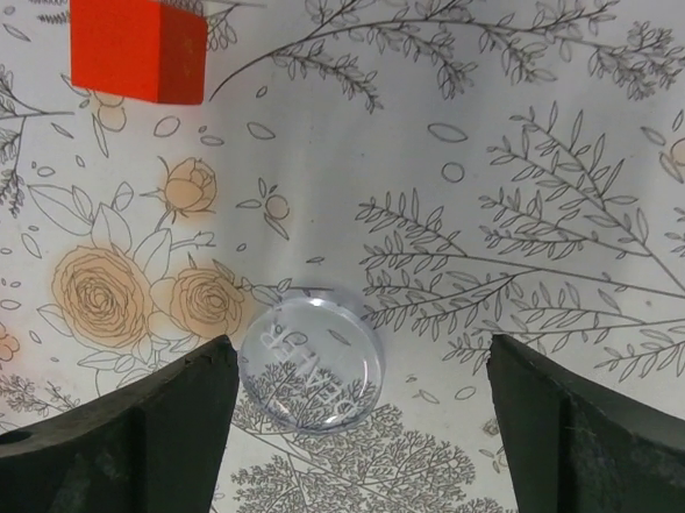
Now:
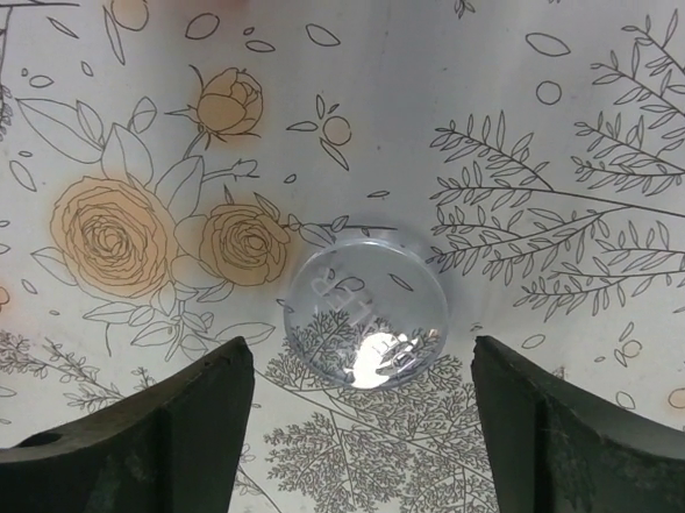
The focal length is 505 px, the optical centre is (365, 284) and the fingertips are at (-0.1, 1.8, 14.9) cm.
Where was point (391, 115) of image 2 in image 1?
[321, 194]
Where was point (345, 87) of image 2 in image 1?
[282, 172]
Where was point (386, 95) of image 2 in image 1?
[315, 178]
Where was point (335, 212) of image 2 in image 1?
[280, 275]
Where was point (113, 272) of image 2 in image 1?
[101, 325]
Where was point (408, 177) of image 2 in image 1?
[339, 245]
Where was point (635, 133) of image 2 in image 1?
[534, 205]
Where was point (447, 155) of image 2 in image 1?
[370, 226]
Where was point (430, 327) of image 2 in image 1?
[368, 378]
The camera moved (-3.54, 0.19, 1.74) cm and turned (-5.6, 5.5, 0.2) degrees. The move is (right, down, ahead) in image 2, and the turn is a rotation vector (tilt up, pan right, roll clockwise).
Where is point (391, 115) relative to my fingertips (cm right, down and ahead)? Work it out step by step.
Match in image 1: (321, 194)
Lens distortion: small
With the camera's turn undone = (321, 194) rotated by (5.6, -5.5, -0.2) degrees = (270, 141)
Shift in x = 270 - 391 = -121 px
Pixels from centre = 270 - 365 = -95 px
Depth = (focal length * move right - pixels from centre * move ahead) / shift = (505 * (-3.54) - (-95) * 1.74) / (-121) = (-1787.7 - (-165.3)) / (-121) = -1622.4 / (-121) = 13.4 cm
Right of the camera = (x - centre x) * depth / focal length = (391 - 365) * 13.4 / 505 = 0.7 cm
Down from the camera = (y - centre y) * depth / focal length = (115 - 284) * 13.4 / 505 = -4.5 cm
Offset = (right, down, depth) - fingertips = (0.7, -4.5, 13.4) - (-0.1, 1.8, 14.9) = (0.8, -6.3, -1.5) cm
Would the fingertips close on that exact spot? no
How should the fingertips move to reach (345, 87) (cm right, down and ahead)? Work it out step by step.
Match in image 1: (282, 172)
Lens distortion: small
With the camera's turn undone = (282, 172) rotated by (5.6, -5.5, -0.2) degrees = (228, 116)
Shift in x = 228 - 345 = -117 px
Pixels from centre = 228 - 365 = -137 px
Depth = (focal length * move right - pixels from centre * move ahead) / shift = (505 * (-3.54) - (-137) * 1.74) / (-117) = (-1787.7 - (-238.38)) / (-117) = -1549.32 / (-117) = 13.2 cm
Right of the camera = (x - centre x) * depth / focal length = (345 - 365) * 13.2 / 505 = -0.5 cm
Down from the camera = (y - centre y) * depth / focal length = (87 - 284) * 13.2 / 505 = -5.1 cm
Offset = (right, down, depth) - fingertips = (-0.5, -5.1, 13.2) - (-0.1, 1.8, 14.9) = (-0.4, -6.9, -1.7) cm
Would the fingertips close on that exact spot? no
